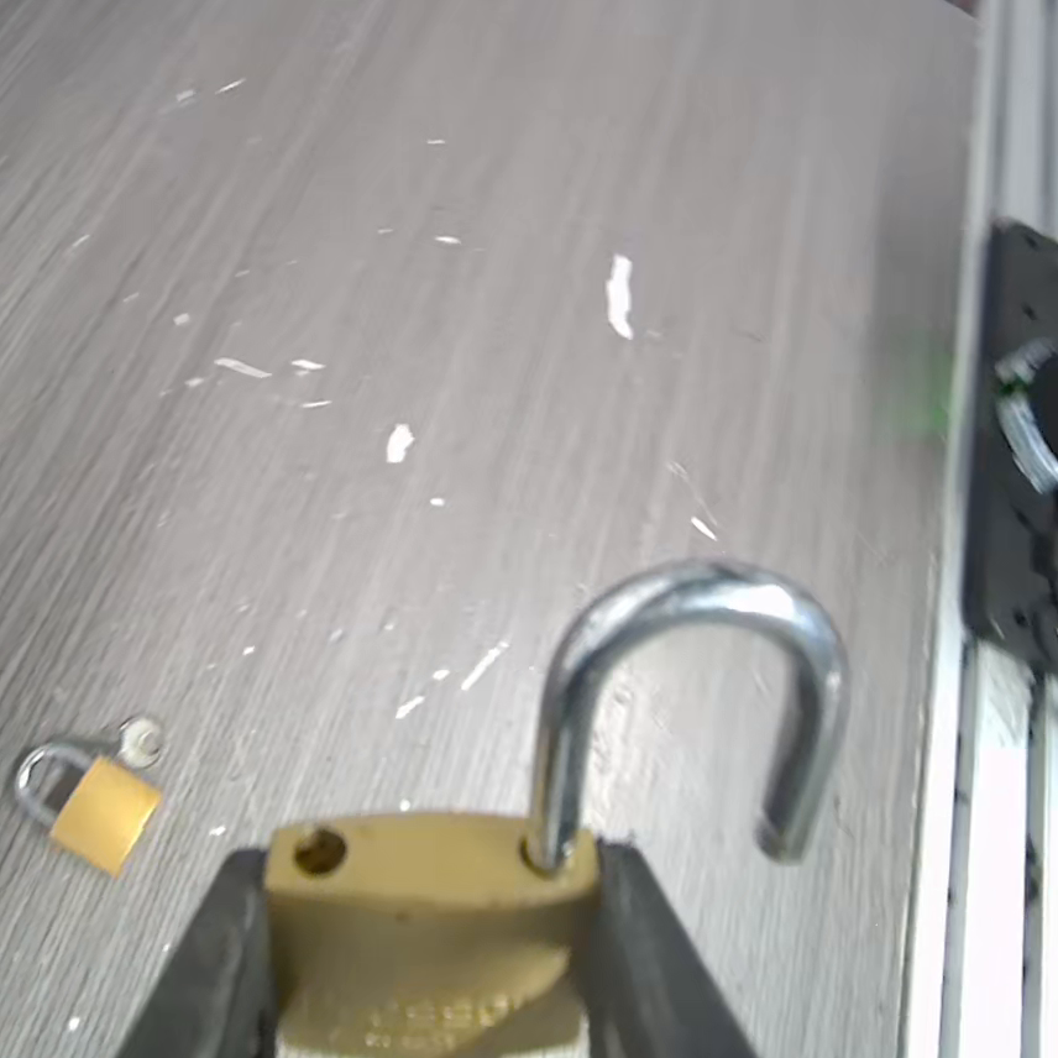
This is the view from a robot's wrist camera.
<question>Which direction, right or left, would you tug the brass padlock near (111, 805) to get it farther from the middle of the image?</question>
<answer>left</answer>
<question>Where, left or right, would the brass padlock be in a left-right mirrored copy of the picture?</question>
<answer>right</answer>
